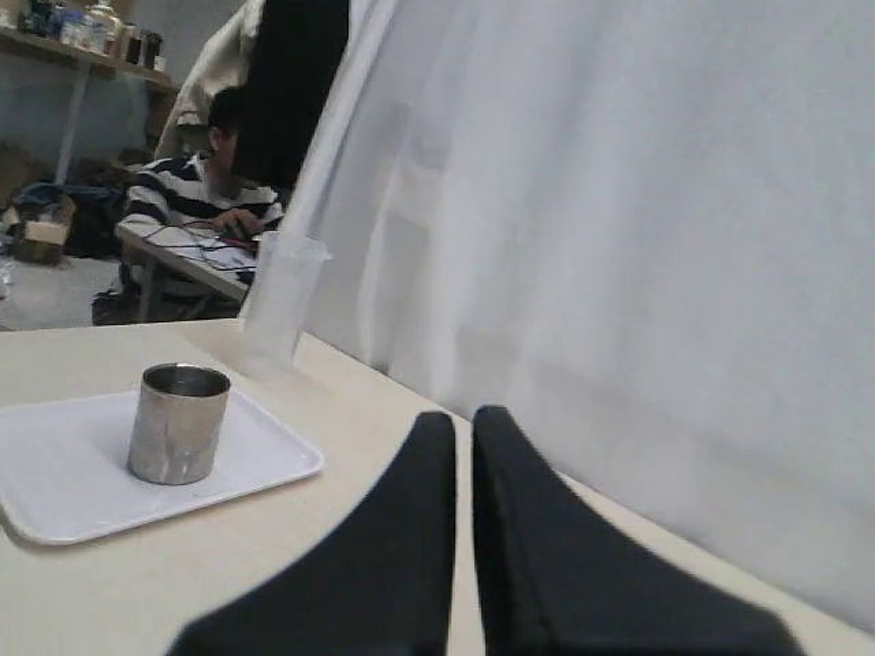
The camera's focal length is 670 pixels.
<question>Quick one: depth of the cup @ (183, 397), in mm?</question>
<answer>546 mm.</answer>
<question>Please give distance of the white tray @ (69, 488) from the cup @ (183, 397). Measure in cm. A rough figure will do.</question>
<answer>11 cm.</answer>
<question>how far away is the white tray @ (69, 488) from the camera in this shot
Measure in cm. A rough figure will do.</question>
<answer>53 cm.</answer>
